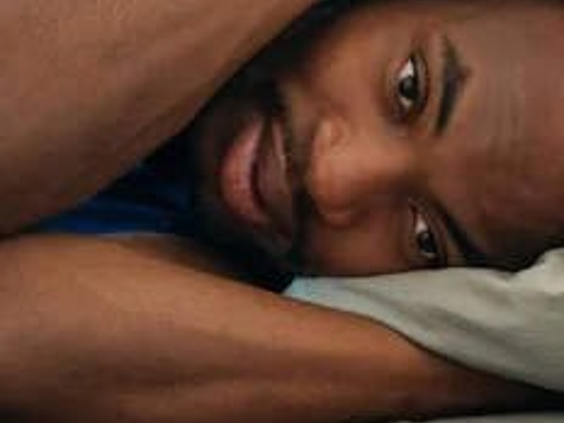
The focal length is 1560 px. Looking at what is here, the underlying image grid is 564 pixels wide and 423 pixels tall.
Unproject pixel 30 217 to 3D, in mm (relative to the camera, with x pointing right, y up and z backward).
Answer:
(-141, -4, -872)

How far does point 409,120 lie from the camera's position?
0.94 m

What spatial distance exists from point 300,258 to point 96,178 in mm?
147

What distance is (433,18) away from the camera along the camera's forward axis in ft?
3.13

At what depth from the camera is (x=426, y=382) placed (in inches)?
34.3

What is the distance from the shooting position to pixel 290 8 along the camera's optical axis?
92 centimetres

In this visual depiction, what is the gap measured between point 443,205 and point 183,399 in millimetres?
215

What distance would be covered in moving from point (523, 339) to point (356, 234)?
133mm

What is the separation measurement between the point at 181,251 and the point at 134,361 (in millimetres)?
186

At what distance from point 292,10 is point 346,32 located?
0.20 feet

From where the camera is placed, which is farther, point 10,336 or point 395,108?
point 395,108

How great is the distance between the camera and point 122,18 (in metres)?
0.86

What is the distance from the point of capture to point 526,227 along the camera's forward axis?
3.06 ft

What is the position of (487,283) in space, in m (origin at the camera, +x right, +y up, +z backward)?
(0.11, -0.04, -0.88)

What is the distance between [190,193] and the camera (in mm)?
1043

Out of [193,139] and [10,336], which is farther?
[193,139]

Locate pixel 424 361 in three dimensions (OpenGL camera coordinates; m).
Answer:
(0.08, -0.08, -0.87)

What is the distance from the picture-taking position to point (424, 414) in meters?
0.87

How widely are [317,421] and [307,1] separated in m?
0.25

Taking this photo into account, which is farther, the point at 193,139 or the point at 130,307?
the point at 193,139

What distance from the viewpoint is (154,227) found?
1094 millimetres
